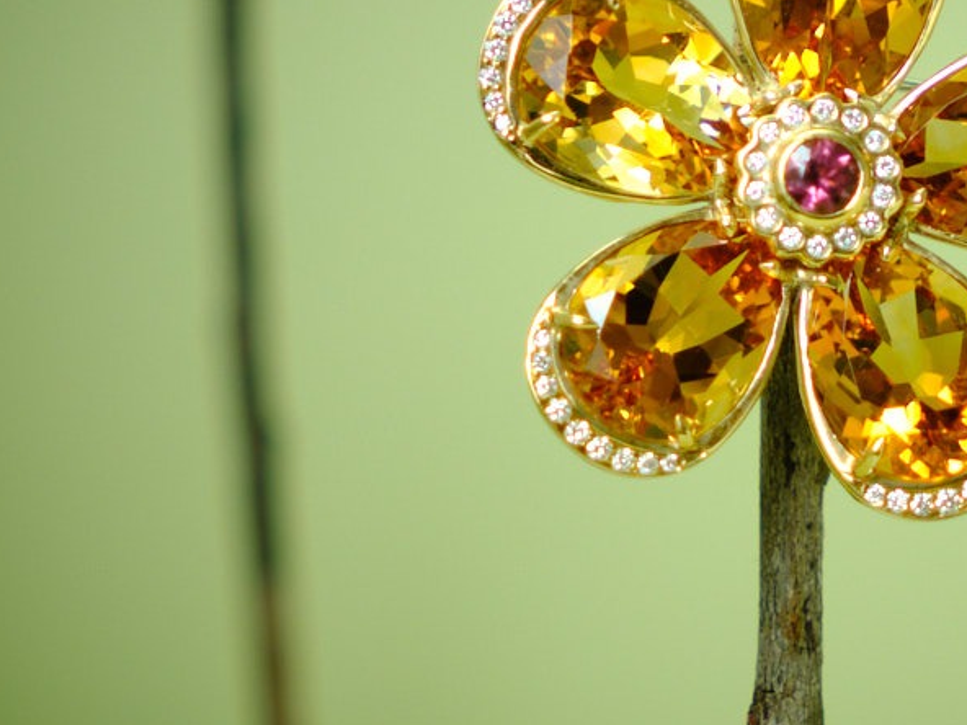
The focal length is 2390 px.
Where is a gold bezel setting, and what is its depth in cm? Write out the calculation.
Location: (779, 204)
Edges: (758, 235), (886, 113)
Span in the image = √((886 − 758)² + (235 − 113)²) = 177 px
True span ≈ 1.0 cm
Depth = focal length × true span / span in the image = 2390 × 1.0 / 177 = 13.5 cm
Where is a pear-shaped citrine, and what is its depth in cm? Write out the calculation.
Location: (909, 369)
Edges: (856, 265), (962, 474)
Span in the image = √((962 − 856)² + (474 − 265)²) = 234 px
True span ≈ 1.4 cm
Depth = focal length × true span / span in the image = 2390 × 1.4 / 234 = 14.3 cm
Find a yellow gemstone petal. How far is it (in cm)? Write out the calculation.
Location: (668, 337)
Edges: (580, 415), (763, 249)
Span in the image = √((763 − 580)² + (415 − 249)²) = 247 px
True span ≈ 1.5 cm
Depth = focal length × true span / span in the image = 2390 × 1.5 / 247 = 14.5 cm
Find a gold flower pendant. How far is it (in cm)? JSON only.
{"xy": [812, 185], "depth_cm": 14.0}
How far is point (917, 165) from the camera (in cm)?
14.6
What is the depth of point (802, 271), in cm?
14.3
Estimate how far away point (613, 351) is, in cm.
14.2
